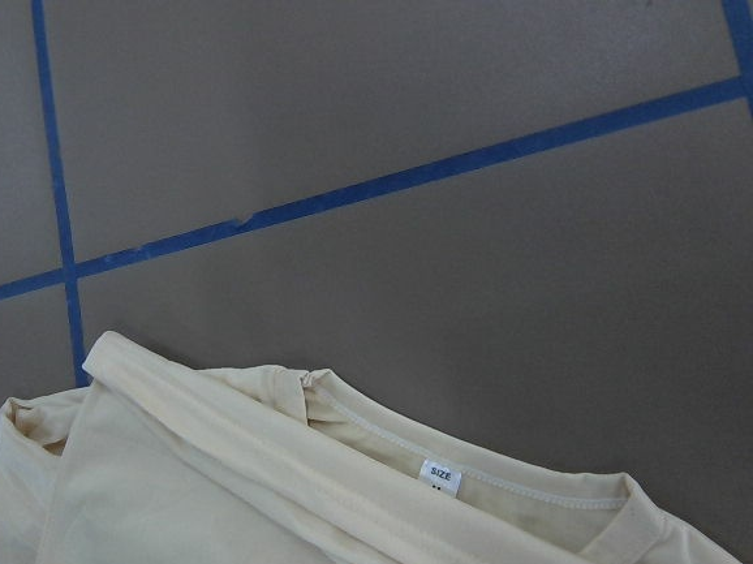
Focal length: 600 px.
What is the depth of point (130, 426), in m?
0.359
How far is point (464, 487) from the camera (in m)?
0.301
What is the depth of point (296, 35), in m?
0.347
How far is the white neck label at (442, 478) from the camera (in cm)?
29.3
